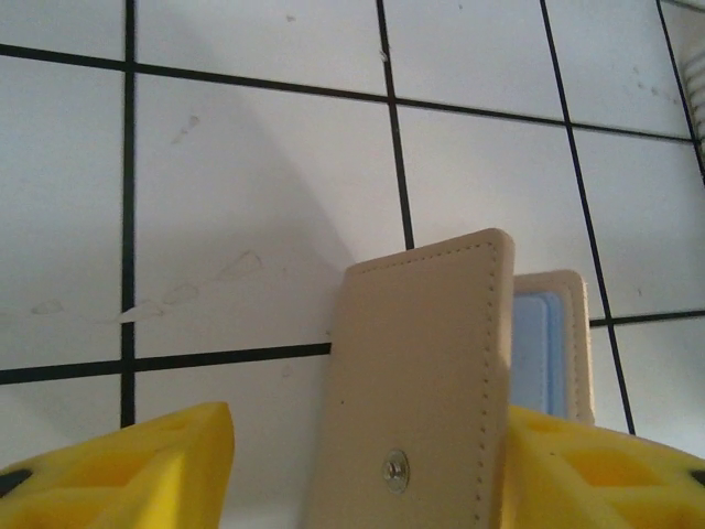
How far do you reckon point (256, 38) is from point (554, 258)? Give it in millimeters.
Approximately 157 mm

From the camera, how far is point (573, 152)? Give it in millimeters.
Approximately 216 mm

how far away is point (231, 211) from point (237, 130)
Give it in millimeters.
Approximately 31 mm

